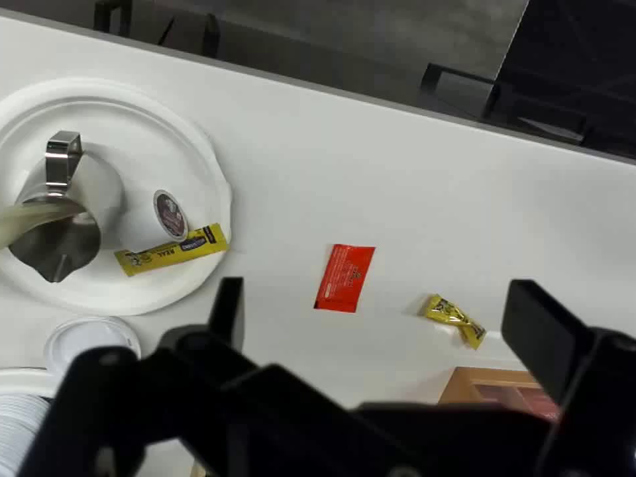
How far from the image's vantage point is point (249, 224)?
1.543 ft

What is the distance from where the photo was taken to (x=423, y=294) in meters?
0.557

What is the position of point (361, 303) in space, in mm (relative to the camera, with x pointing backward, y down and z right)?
(-546, 73, 48)

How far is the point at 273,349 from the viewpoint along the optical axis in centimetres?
55.2

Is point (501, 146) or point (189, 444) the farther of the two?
point (501, 146)

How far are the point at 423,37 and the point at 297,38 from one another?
34.4 centimetres

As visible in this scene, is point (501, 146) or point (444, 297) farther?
point (444, 297)

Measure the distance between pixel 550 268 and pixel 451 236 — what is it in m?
0.138

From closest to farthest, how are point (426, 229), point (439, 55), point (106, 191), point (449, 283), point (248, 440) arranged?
1. point (248, 440)
2. point (106, 191)
3. point (426, 229)
4. point (449, 283)
5. point (439, 55)

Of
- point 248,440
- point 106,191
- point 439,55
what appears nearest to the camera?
point 248,440

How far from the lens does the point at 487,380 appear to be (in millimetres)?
626

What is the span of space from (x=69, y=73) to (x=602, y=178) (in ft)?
1.711

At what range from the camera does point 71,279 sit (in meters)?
0.449

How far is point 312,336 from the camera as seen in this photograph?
21.85 inches

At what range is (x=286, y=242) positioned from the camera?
0.488 meters

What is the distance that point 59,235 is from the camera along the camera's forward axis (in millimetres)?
361

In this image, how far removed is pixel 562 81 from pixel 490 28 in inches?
9.61

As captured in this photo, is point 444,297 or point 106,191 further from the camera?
point 444,297

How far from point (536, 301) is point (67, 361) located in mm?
482

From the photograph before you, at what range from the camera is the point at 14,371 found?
46.9cm

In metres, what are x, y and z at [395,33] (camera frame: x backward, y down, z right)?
(-1.305, -0.542, 0.202)

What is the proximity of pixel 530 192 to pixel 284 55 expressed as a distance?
2.993ft

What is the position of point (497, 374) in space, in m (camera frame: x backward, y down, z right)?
(-0.637, 0.174, 0.227)
